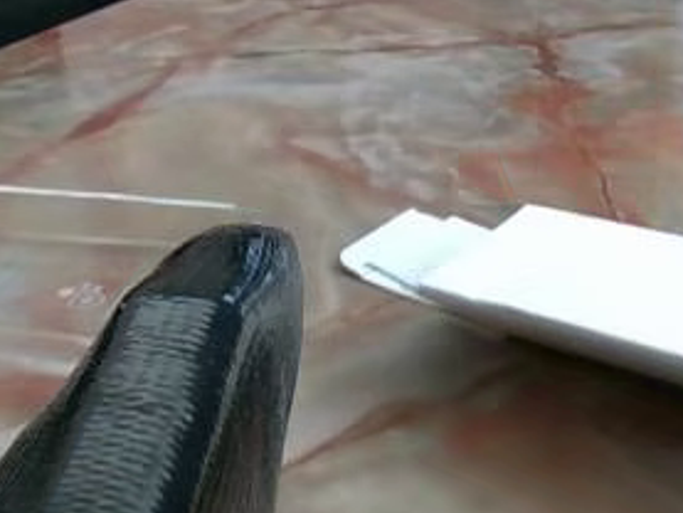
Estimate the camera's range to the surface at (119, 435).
6.5 centimetres.
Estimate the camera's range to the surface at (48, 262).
37.0 centimetres.
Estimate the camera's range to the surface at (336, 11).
72.2 centimetres.
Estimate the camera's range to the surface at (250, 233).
9.5 centimetres.
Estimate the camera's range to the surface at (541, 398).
28.4 centimetres.
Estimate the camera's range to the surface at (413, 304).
33.3 centimetres.
